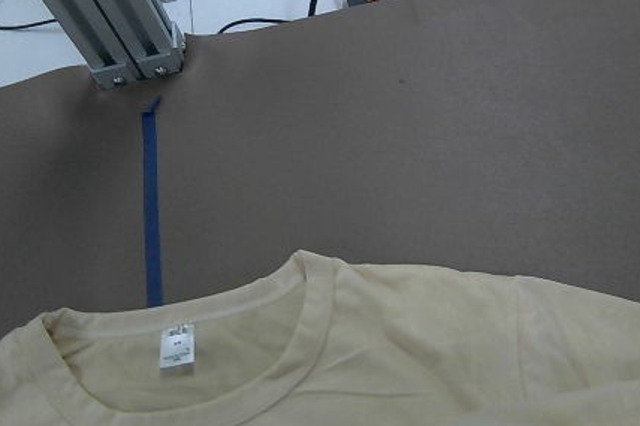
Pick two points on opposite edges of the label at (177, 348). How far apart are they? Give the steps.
True span ≈ 2.3 cm
Edge pixels: (177, 326), (177, 365)
Apparent span = 365 - 326 = 39 px
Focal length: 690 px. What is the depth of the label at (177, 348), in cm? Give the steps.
Depth = focal length · true span / apparent span = 690 · 2.3 / 39 = 40.7 cm
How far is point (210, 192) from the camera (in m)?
0.466
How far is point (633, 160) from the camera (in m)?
0.431
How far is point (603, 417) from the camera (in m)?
0.348
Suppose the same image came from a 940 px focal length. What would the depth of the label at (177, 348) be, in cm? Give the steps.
Depth = focal length · true span / apparent span = 940 · 2.3 / 39 = 55.4 cm
